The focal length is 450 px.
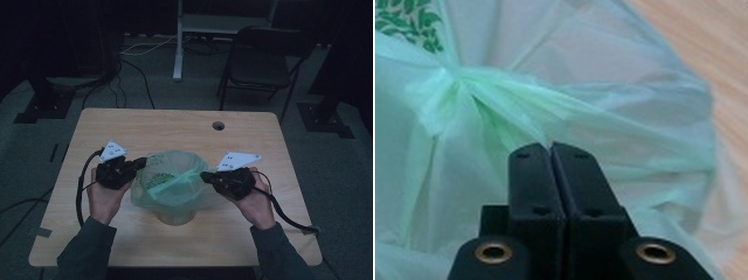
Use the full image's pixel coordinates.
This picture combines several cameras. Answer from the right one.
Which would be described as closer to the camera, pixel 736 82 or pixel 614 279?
pixel 614 279

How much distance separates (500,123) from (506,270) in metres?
0.080

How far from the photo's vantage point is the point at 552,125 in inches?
6.01

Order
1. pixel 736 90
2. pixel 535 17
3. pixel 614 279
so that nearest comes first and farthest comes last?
1. pixel 614 279
2. pixel 535 17
3. pixel 736 90

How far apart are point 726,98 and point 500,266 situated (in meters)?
0.391

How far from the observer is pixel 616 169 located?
0.531ft

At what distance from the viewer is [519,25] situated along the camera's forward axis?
0.188 meters

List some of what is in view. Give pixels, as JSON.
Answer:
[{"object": "twisted strand", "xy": [479, 86]}]

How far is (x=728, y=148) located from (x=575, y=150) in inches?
11.74

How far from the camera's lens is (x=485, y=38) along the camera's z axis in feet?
0.592

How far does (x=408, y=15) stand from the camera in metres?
0.175

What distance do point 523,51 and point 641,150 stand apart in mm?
62

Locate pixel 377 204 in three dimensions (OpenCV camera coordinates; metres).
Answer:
(-0.056, 0.020, 0.131)

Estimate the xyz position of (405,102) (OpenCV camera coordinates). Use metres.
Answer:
(-0.048, -0.011, 0.134)

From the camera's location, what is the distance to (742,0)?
529mm

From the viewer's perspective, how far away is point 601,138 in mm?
158

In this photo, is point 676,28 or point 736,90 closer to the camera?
point 736,90

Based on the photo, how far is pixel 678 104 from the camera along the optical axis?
169 millimetres
